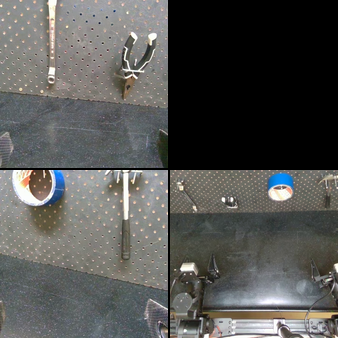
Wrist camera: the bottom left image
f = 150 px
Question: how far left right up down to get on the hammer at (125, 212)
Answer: right: 95 millimeters, then up: 6 millimeters

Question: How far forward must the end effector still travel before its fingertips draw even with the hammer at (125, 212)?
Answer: 236 millimeters

